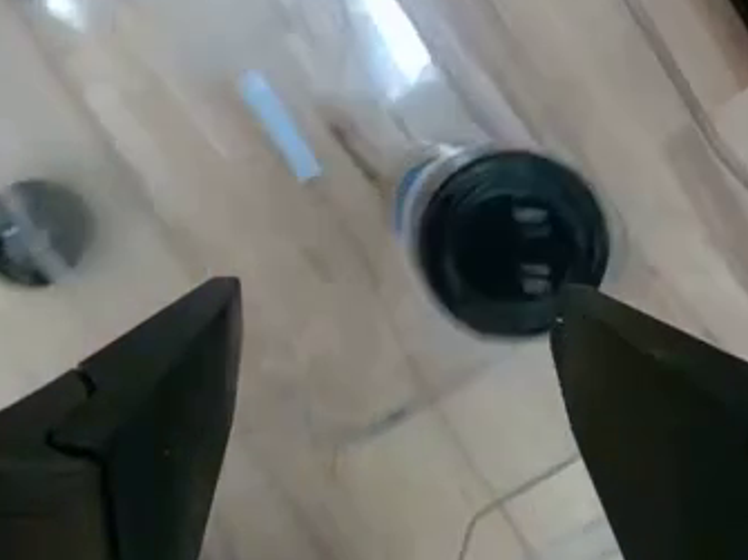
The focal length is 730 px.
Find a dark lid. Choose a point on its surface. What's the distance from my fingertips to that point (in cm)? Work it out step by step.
Where the fingertips would meet: at (401, 312), depth ≈ 10.9 cm
Dark lid: at (514, 237), depth ≈ 16.6 cm
Forward = object depth − fingertip depth = 16.6 − 10.9 = 5.7 cm
Right of the fingertips ≈ 3.1 cm
Down from the fingertips ≈ -0.7 cm
Total distance = √(forward² + right² + down²) = √(5.7² + 3.1² + (-0.7)²) = 6.5 cm
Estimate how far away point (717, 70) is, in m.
0.269
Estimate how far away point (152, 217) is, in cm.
27.7
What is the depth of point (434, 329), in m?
0.279
